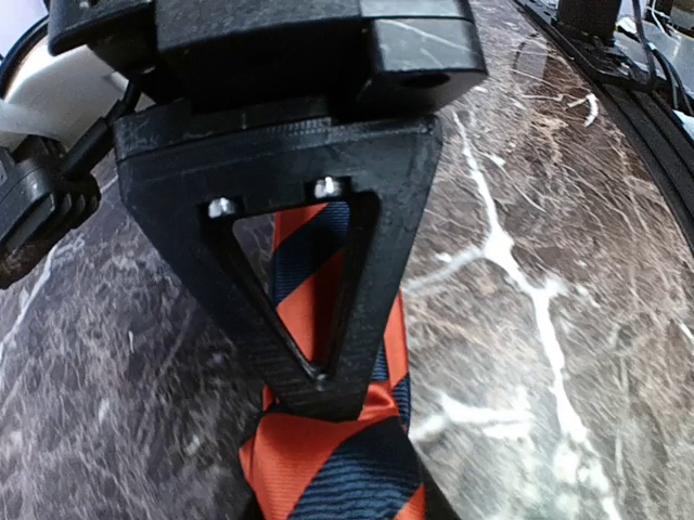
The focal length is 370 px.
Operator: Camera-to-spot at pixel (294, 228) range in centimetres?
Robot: The depth is 13.1 centimetres.
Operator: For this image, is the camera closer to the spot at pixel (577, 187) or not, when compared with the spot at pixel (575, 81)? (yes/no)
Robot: yes
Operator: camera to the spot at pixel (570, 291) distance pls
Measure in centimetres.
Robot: The spot at pixel (570, 291) sits about 12.4 centimetres away.
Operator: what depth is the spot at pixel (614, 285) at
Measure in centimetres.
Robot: Roughly 12.3 centimetres from the viewpoint.
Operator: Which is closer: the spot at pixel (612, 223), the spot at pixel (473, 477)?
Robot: The spot at pixel (473, 477) is closer.
